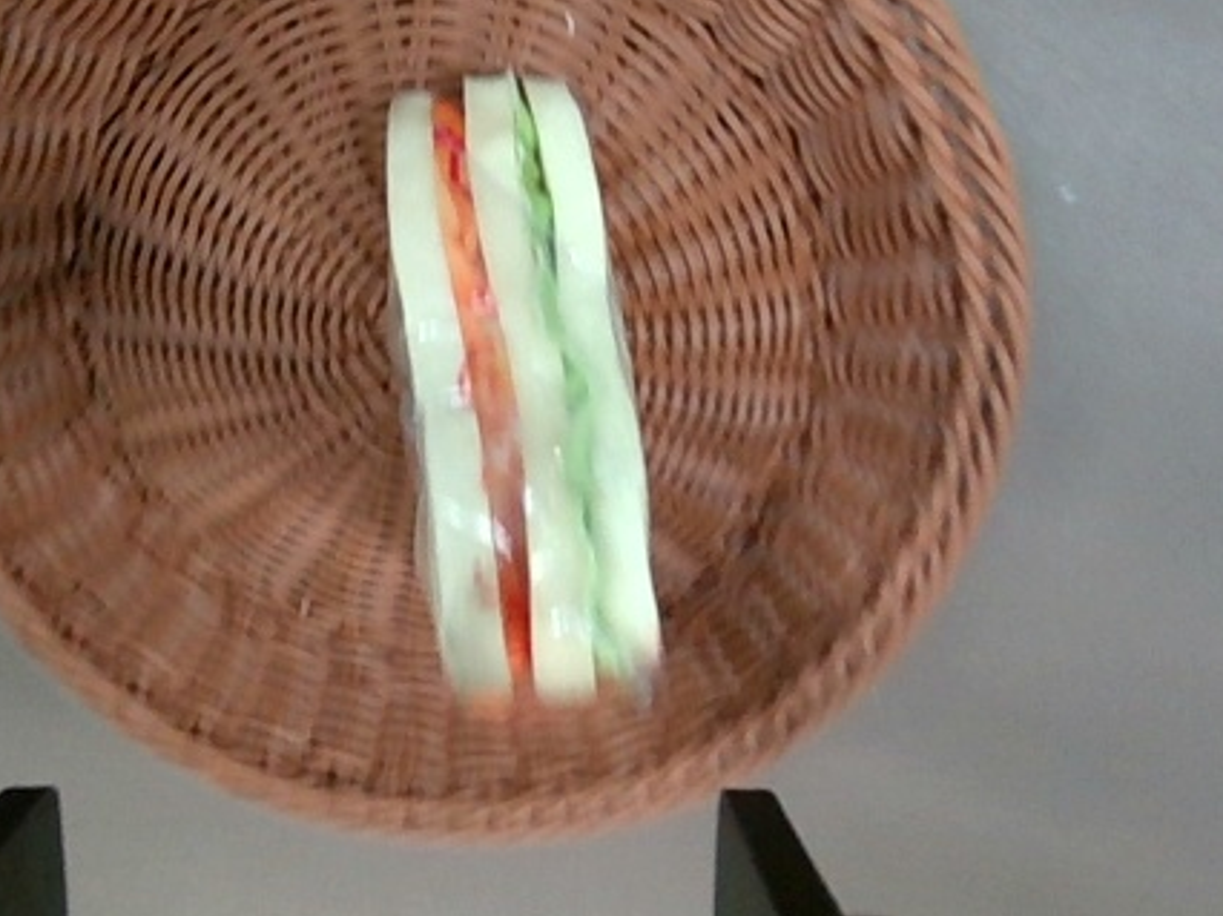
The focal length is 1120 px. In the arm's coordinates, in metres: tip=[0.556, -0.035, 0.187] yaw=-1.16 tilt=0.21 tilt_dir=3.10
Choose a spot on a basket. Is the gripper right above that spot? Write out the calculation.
Basket: at (130, 320)
Where the gripper would land: (458, 560)
Error right in the picture ≈ -0.108 m
Error up in the picture ≈ 0.027 m
Picture right, in the arm's axes = (cos(yaw), sin(yaw)) = (cos(-1.16), sin(-1.16)) = (0.399, -0.917)
Picture up, in the arm's axes = (-sin(yaw), cos(yaw)) = (0.917, 0.399)
Move = error right × picture right + error up × picture up = -0.108 × (0.399, -0.917) + 0.027 × (0.917, 0.399) = (-0.018, 0.110) m
New position = tip + move = (0.556, -0.035) + (-0.018, 0.110) = (0.538, 0.075) m
Distance to move = √((-0.018)² + 0.110²) = 0.111 m
Lined up (within 0.02 m)? 0.111 ≥ 0.02, so no
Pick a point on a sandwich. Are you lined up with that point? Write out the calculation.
Sandwich: at (515, 406)
Where the gripper would land: (458, 560)
Error right in the picture ≈ 0.011 m
Error up in the picture ≈ 0.029 m
Picture right, in the arm's axes = (cos(yaw), sin(yaw)) = (cos(-1.16), sin(-1.16)) = (0.399, -0.917)
Picture up, in the arm's axes = (-sin(yaw), cos(yaw)) = (0.917, 0.399)
Move = error right × picture right + error up × picture up = 0.011 × (0.399, -0.917) + 0.029 × (0.917, 0.399) = (0.031, 0.001) m
New position = tip + move = (0.556, -0.035) + (0.031, 0.001) = (0.587, -0.034) m
Distance to move = √(0.031² + 0.001²) = 0.031 m
Lined up (within 0.02 m)? 0.031 ≥ 0.02, so no
